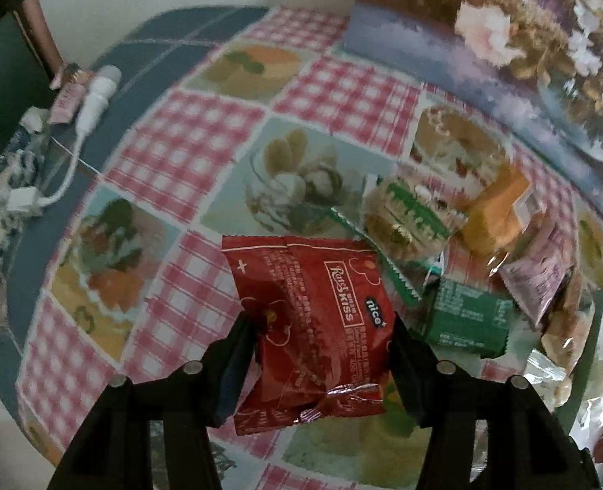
sensor-to-point (348, 115) distance:
8.5 in
distant one of point (249, 440), point (337, 274):
point (249, 440)
point (258, 289) range from camera:
3.7 in
camera-to-point (111, 130) distance:
8.6 in
